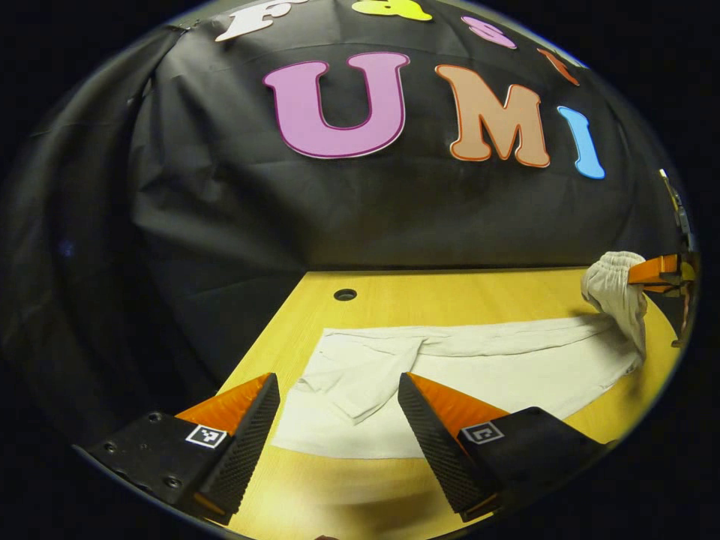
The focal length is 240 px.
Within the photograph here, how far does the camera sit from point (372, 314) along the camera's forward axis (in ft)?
1.536

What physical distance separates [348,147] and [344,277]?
0.374 meters

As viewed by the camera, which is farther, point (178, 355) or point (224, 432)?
point (178, 355)

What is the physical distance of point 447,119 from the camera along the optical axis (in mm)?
402

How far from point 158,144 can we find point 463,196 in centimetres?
77.3

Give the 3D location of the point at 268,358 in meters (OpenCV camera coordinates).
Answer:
(-0.146, 0.164, 0.345)

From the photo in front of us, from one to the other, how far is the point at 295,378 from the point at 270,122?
1.850 feet

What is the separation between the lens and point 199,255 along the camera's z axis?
542mm

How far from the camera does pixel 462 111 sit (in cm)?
38.6

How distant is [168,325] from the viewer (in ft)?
1.854

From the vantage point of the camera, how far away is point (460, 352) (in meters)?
0.327

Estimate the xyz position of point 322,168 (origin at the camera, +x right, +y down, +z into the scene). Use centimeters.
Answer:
(-7.8, -25.3, 47.7)

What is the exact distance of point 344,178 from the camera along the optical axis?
493 mm

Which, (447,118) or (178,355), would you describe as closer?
(447,118)

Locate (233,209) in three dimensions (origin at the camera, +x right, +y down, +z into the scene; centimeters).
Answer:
(-30.7, -17.2, 51.5)

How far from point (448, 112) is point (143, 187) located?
2.507 ft

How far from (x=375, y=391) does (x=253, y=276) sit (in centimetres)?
49.0

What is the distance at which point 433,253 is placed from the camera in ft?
1.975

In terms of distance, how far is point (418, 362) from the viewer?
32.1 centimetres

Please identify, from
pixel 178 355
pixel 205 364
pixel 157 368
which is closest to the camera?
pixel 157 368

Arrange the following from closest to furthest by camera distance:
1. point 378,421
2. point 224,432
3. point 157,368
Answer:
point 224,432, point 378,421, point 157,368

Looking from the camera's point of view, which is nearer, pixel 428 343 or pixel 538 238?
pixel 428 343
